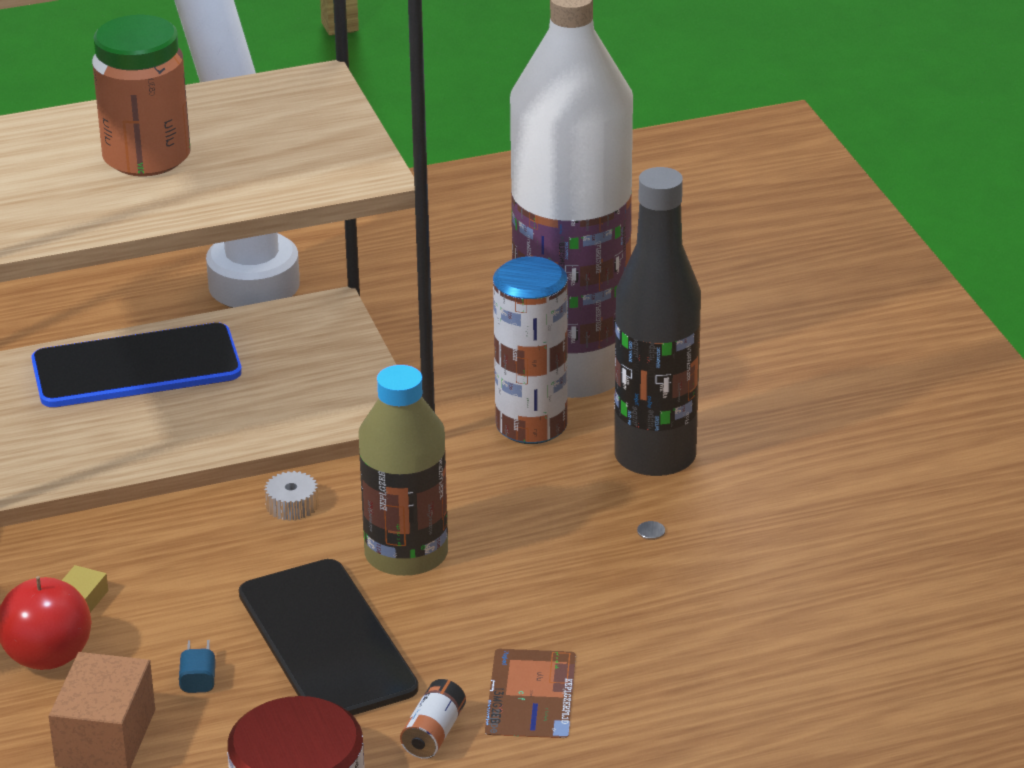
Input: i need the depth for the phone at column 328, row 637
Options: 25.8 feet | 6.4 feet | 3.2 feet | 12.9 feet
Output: 6.4 feet
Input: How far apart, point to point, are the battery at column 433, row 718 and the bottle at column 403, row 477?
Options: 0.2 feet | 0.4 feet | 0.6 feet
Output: 0.6 feet
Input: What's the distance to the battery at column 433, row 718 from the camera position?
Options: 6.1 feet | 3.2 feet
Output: 6.1 feet
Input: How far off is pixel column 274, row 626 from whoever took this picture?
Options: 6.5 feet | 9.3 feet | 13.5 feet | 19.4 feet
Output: 6.5 feet
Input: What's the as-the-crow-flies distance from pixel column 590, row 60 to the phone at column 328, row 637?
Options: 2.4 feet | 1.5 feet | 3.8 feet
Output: 1.5 feet
